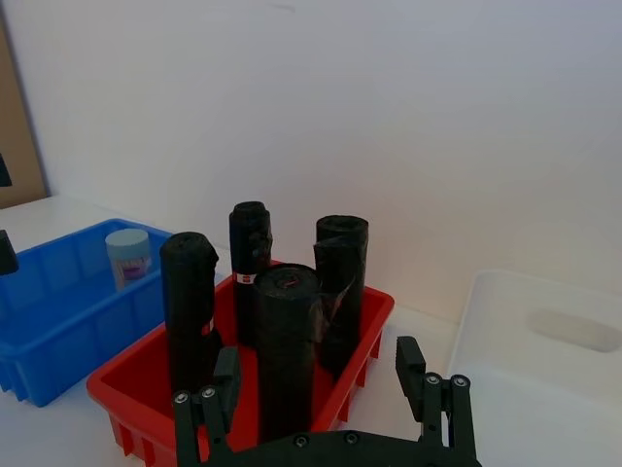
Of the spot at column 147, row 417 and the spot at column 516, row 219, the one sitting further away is the spot at column 516, row 219.
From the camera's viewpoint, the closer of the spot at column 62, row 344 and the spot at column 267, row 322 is the spot at column 267, row 322.
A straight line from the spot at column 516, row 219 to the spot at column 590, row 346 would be 14.0 centimetres long.
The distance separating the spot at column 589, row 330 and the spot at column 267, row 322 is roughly 31.3 centimetres.
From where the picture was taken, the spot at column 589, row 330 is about 35.6 centimetres away.
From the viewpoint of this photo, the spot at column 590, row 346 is 36.0 centimetres away.
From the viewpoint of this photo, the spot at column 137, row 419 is 25.8 centimetres away.
